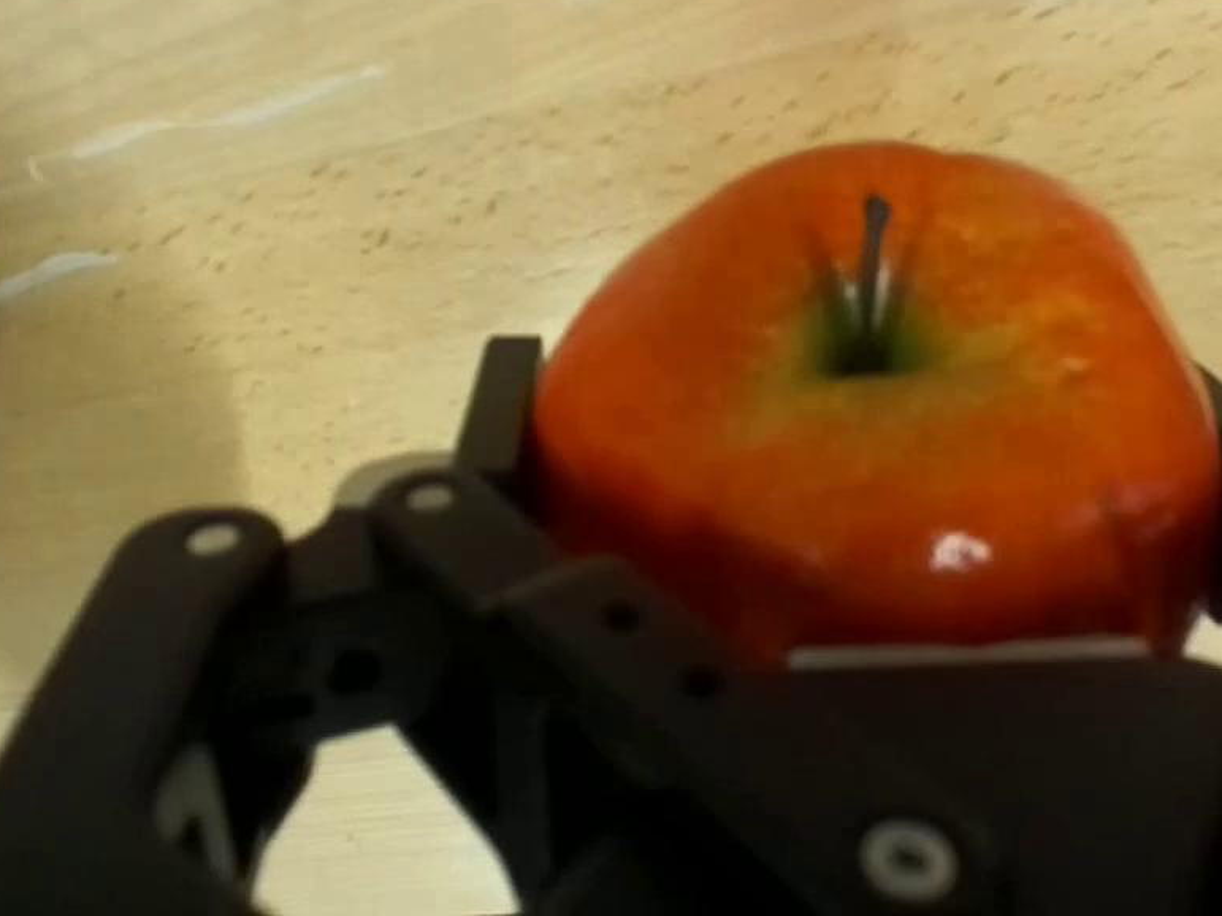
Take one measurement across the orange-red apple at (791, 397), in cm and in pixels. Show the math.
Actual size ≈ 7.3 cm
Endpoints: (534, 402), (1206, 391)
Size in pixels = sqrt((1206 - 534)^2 + (402 - 391)^2) = 672 px
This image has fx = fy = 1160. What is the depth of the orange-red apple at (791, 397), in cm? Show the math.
Depth = focal length * actual size / size in pixels = 1160 * 7.3 / 672 = 12.6 cm
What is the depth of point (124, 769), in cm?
7.9
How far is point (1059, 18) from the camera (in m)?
0.206
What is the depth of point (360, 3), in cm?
22.0
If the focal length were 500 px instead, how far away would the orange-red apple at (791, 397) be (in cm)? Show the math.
Depth = focal length * actual size / size in pixels = 500 * 7.3 / 672 = 5.4 cm
